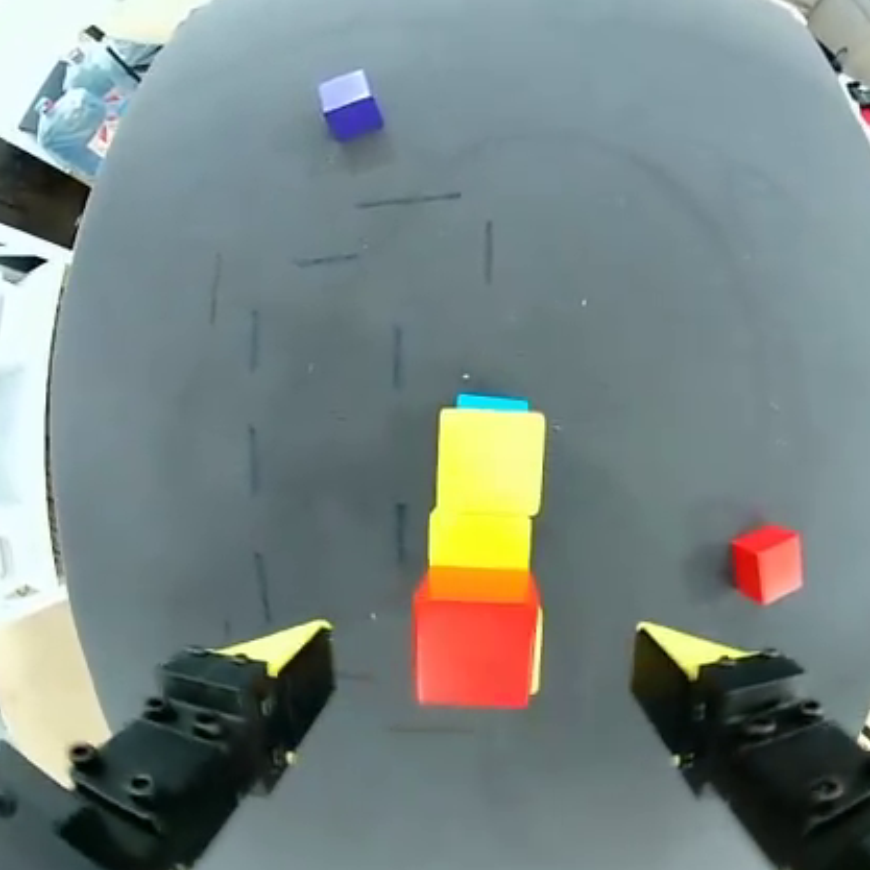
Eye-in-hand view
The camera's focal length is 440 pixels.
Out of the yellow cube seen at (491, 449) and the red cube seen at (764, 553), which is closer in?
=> yellow cube
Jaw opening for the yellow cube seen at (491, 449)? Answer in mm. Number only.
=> 30
